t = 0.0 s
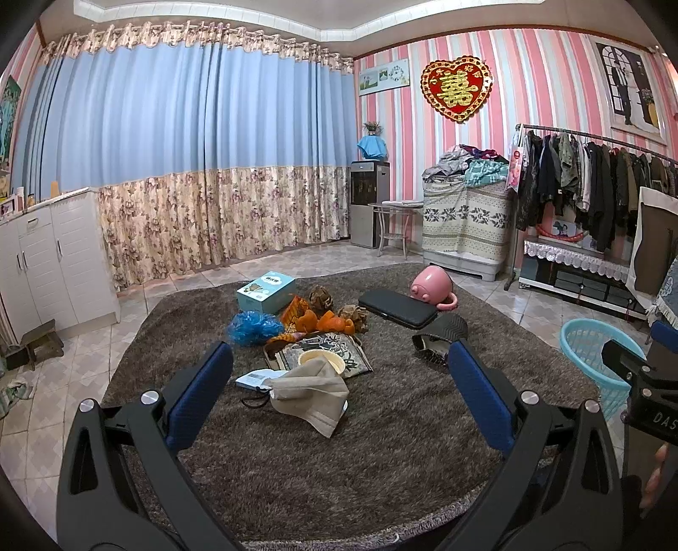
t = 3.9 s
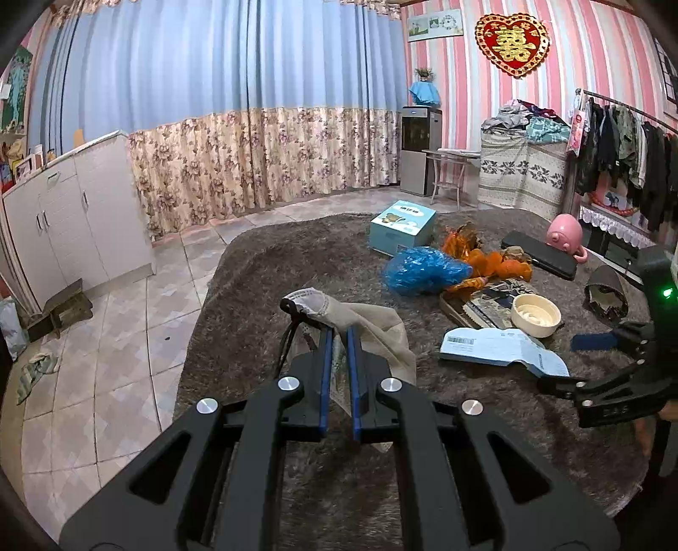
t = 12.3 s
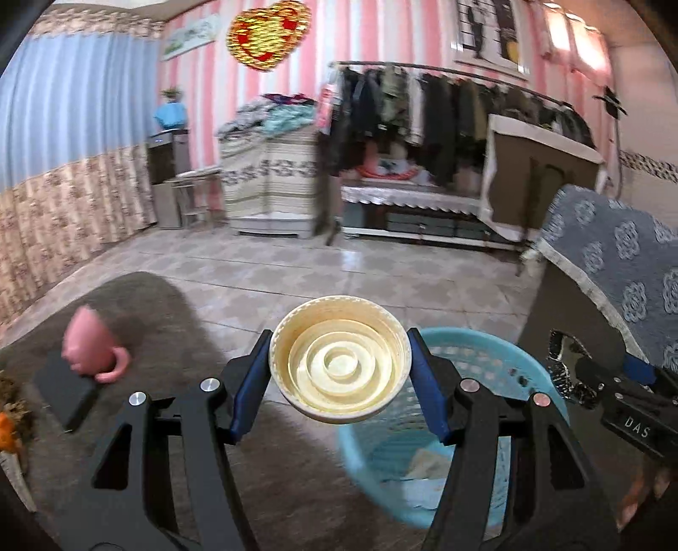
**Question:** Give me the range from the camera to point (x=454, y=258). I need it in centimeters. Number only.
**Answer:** 171.0

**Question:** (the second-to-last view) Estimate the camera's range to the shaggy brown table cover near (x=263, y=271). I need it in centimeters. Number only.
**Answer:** 34.1

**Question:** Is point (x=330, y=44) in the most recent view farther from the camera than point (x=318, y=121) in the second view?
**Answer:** no

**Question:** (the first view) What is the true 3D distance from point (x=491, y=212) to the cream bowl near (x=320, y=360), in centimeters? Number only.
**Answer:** 205.1

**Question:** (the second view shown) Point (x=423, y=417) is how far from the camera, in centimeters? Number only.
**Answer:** 5.9

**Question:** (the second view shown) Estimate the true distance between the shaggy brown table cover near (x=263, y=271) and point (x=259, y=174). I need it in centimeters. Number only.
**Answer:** 206.4

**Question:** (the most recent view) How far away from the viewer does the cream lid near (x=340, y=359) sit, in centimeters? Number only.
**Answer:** 10.9

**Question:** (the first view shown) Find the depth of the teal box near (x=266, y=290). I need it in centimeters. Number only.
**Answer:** 49.7

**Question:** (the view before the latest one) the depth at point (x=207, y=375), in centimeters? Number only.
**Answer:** 20.0

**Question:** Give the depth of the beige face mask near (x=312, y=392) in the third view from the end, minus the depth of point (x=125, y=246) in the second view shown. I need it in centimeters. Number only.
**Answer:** -99.1

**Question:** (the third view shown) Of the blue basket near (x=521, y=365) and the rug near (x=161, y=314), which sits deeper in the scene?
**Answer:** rug

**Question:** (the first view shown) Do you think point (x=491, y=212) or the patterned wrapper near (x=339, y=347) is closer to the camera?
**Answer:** patterned wrapper near (x=339, y=347)

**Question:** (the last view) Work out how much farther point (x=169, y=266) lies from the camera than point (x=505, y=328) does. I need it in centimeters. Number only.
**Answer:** 53.0

